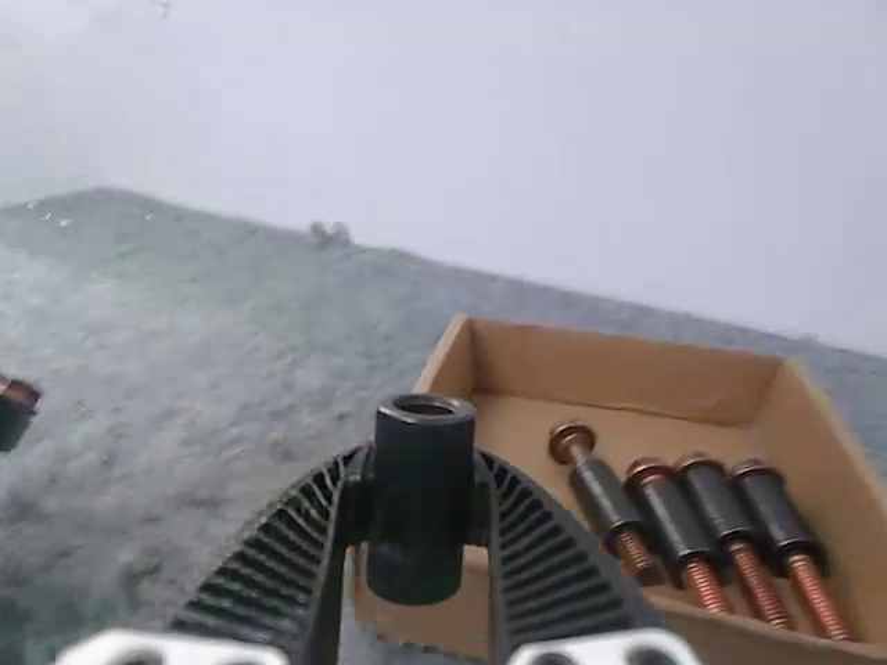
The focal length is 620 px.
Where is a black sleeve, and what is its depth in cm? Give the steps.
Pixel: (423, 500)
Opposite edges: (411, 602), (429, 395)
Size in pixels = sqrt((429 - 411)^2 + (602 - 395)^2) = 208 px
Physical size ≈ 3.8 cm
Distance from the camera = focal length * physical size / size in pixels = 620 * 3.8 / 208 = 11.3 cm
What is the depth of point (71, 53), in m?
0.575
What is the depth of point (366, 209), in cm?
50.2
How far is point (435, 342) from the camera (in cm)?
36.2
